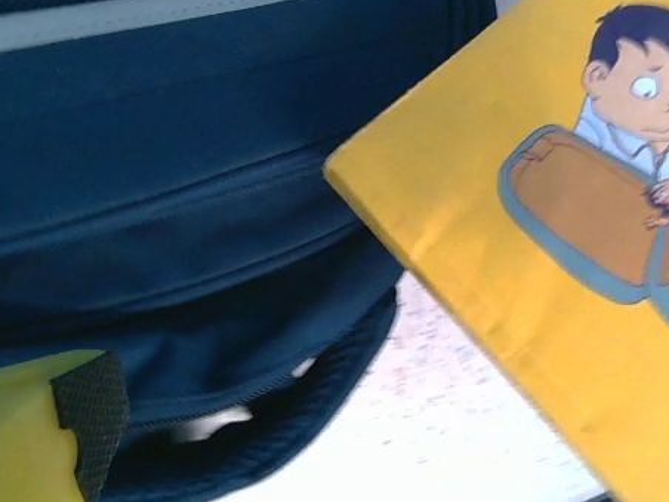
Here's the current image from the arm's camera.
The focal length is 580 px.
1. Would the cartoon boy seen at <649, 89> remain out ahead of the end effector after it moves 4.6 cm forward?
Yes.
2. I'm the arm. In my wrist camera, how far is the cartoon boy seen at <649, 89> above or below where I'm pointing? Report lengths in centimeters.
Approximately 1.8 cm up.
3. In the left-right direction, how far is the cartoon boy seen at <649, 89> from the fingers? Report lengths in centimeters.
7.2 cm right, approximately.
